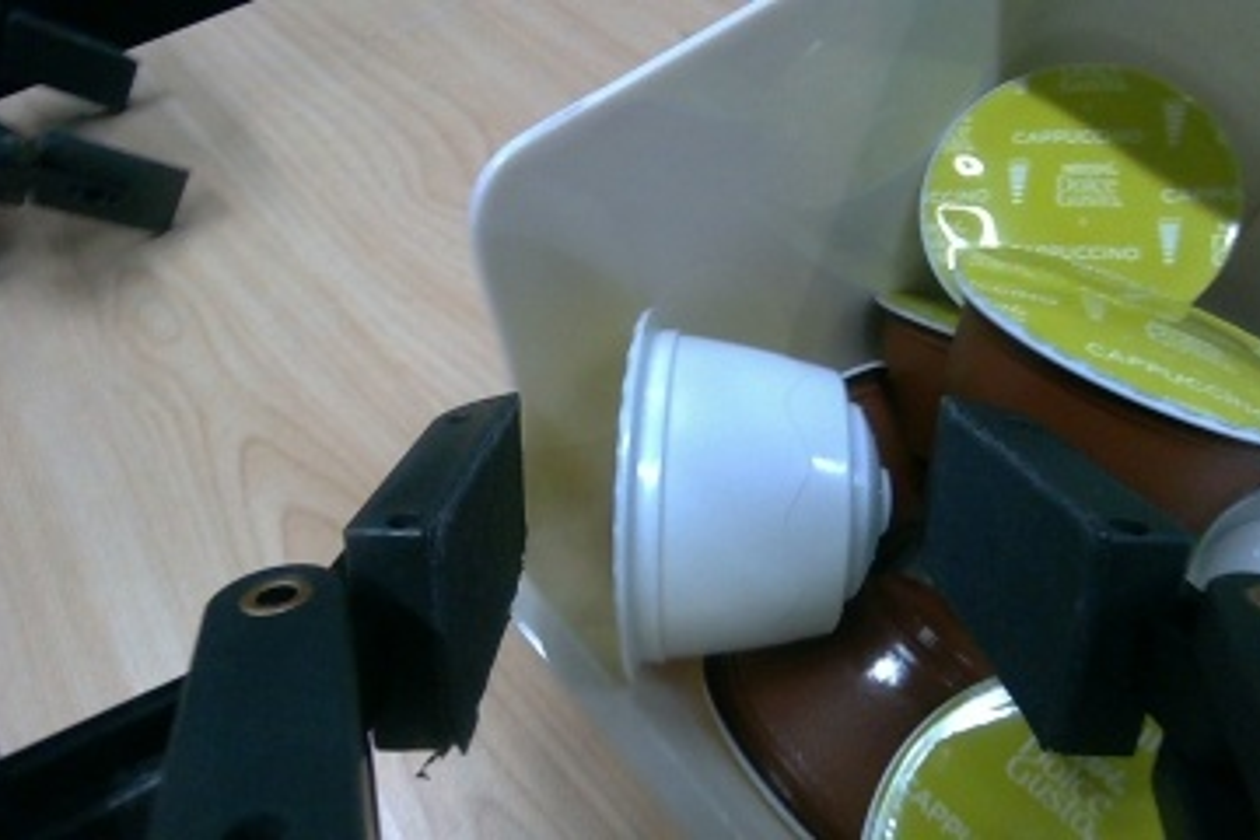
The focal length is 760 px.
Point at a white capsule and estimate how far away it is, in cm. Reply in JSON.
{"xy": [733, 498], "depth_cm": 8.3}
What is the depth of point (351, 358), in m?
0.223
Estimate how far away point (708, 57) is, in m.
0.099
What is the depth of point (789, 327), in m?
0.152
